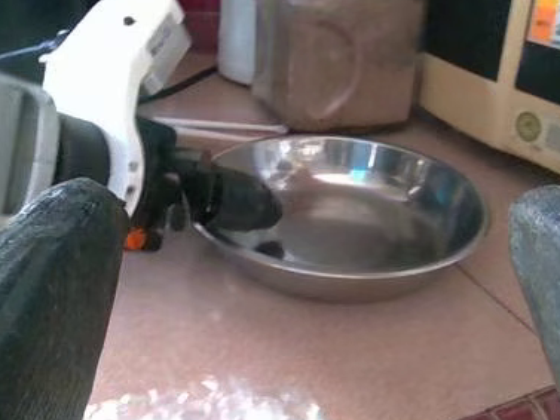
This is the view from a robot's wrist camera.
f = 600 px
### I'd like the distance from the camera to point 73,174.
8.7 inches

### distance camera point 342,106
17.7 inches

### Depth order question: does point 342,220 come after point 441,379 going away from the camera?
yes

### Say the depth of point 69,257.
2.9 inches

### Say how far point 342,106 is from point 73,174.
10.6 inches

